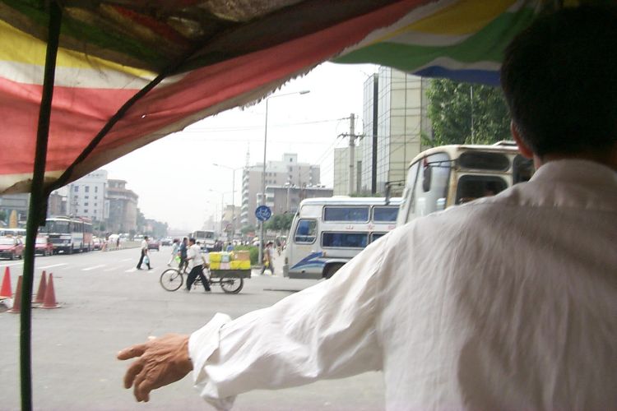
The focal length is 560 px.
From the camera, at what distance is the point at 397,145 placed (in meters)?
27.8

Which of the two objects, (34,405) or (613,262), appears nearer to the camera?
(613,262)

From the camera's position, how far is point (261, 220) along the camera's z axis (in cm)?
2202

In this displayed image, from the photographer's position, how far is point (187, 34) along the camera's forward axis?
5.56 feet

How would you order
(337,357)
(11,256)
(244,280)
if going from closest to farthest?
(337,357) → (244,280) → (11,256)

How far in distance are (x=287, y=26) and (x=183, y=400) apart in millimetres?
4179

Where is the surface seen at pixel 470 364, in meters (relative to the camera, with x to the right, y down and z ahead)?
(0.27, 0.26, 0.92)

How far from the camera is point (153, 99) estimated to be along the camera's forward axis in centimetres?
190

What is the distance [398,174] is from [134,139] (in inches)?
1109

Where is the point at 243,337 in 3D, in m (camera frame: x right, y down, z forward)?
(-0.14, 0.29, 1.22)

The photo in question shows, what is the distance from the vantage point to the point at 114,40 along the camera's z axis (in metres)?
1.68

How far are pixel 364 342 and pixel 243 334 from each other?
289 millimetres

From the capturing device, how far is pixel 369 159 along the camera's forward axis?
32.8m

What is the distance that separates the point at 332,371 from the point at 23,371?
107 cm

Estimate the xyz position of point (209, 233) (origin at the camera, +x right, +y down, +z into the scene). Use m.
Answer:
(-9.61, 2.67, 54.28)

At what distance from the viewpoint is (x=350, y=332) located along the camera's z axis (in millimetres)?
1087

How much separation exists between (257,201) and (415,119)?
114 ft

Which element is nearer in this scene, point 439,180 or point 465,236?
point 465,236

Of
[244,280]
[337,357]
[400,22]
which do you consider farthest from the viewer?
[244,280]

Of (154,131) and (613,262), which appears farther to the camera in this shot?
(154,131)

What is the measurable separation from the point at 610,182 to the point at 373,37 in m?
1.24

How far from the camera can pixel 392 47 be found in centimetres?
237

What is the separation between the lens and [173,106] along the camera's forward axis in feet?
6.52
